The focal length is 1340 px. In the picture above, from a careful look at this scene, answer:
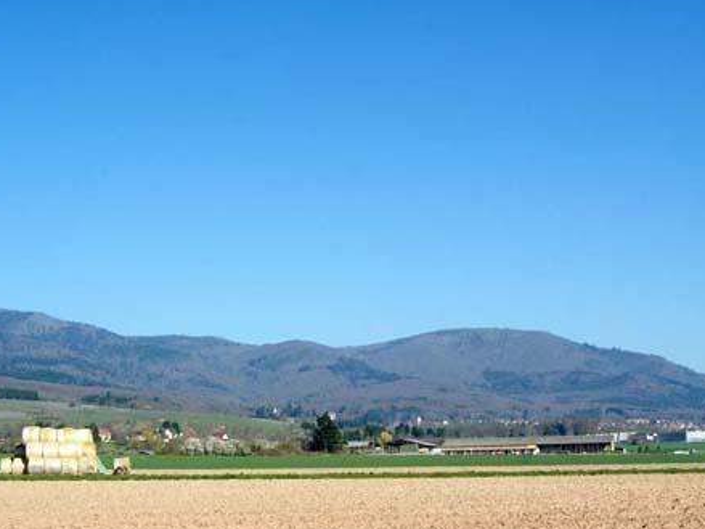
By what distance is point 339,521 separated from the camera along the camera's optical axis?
40.2 meters

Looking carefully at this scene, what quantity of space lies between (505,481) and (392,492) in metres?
11.5

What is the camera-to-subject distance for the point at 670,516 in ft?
132

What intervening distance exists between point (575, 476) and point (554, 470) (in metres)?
9.19

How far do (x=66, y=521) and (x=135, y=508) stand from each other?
18.8 ft

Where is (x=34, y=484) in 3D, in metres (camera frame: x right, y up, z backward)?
(-15.25, -10.55, -64.50)

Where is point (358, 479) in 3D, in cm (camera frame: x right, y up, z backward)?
(33, -1114, -6944)

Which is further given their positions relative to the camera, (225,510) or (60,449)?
(60,449)

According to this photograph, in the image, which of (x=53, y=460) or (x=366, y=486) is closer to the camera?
(x=366, y=486)

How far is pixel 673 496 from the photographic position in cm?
5081

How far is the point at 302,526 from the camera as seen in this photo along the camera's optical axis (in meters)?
38.7

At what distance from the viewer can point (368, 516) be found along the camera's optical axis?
42.0 metres

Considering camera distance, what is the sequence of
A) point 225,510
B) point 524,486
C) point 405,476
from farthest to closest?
point 405,476
point 524,486
point 225,510

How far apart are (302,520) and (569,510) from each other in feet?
29.3

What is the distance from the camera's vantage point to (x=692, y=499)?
160 feet

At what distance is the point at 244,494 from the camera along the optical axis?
5481 centimetres

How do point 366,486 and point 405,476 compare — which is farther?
point 405,476

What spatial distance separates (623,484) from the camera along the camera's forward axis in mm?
60339

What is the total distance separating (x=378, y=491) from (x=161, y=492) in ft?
30.1

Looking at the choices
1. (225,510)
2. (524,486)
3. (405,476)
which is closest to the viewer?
(225,510)

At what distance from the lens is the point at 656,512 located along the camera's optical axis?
42.3 meters

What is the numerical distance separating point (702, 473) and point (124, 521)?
139ft

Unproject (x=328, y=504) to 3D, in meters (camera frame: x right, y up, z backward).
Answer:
(-0.86, -8.60, -48.24)
